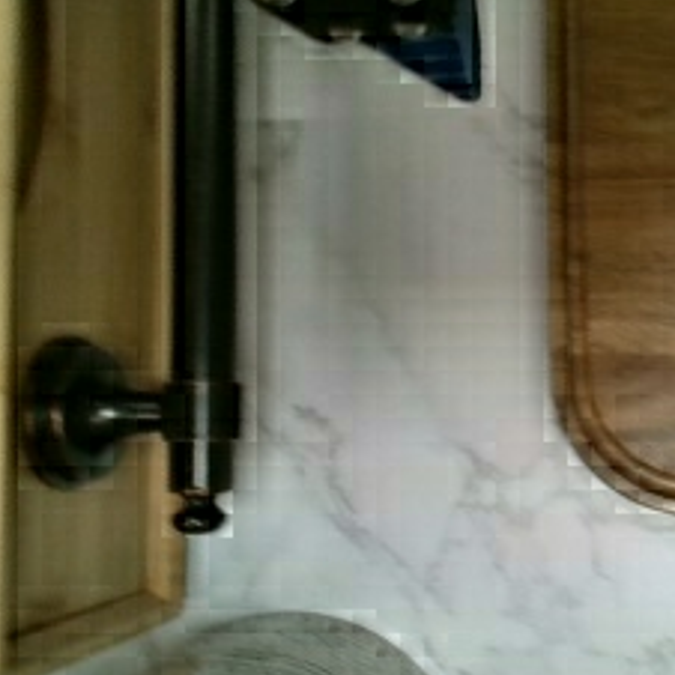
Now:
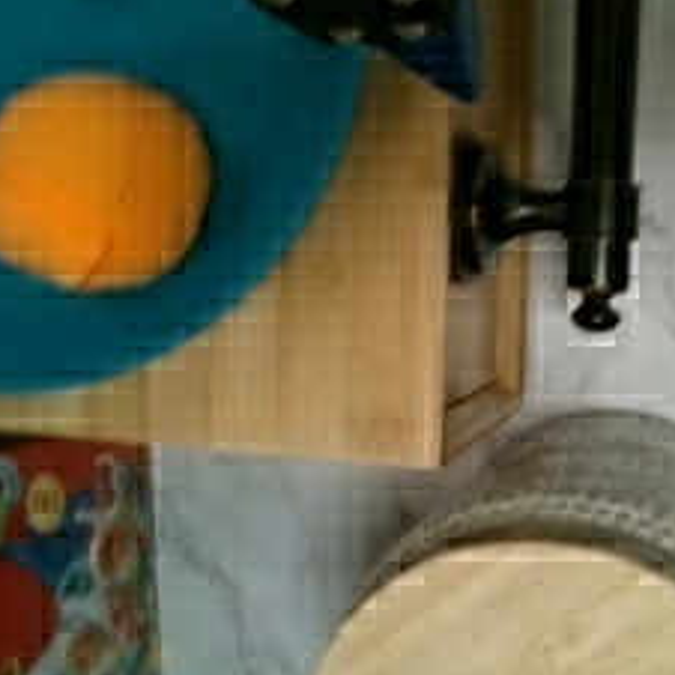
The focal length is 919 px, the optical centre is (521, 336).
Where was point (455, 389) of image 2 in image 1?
[55, 606]
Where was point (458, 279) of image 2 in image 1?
[54, 487]
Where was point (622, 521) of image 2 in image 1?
out of view
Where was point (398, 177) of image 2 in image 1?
out of view
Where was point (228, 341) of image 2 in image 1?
out of view
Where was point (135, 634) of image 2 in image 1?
out of view
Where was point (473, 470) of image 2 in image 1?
out of view
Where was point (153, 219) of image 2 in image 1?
out of view
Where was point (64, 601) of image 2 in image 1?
out of view
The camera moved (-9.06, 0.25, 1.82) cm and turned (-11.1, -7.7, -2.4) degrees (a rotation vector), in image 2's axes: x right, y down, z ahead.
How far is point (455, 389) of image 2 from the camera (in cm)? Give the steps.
Match in image 1: (55, 606)
Lens distortion: small
Without the rotation = (55, 606) rotated by (11.1, 7.7, 2.4) degrees = (208, 396)
Shift in x = 208 - 455 = -247 px
Pixels from centre = 208 - 521 = -313 px
Depth = (focal length × move right - pixels from centre × move ahead) / shift = (919 × (-9.06) - (-313) × 1.82) / (-247) = (-8326.14 - (-569.66)) / (-247) = -7756.48 / (-247) = 31.4 cm
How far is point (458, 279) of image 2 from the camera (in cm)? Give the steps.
Match in image 1: (54, 487)
Lens distortion: small
Without the rotation = (54, 487) rotated by (11.1, 7.7, 2.4) degrees = (203, 288)
Shift in x = 203 - 458 = -255 px
Pixels from centre = 203 - 521 = -318 px
Depth = (focal length × move right - pixels from centre × move ahead) / shift = (919 × (-9.06) - (-318) × 1.82) / (-255) = (-8326.14 - (-578.76)) / (-255) = -7747.38 / (-255) = 30.4 cm
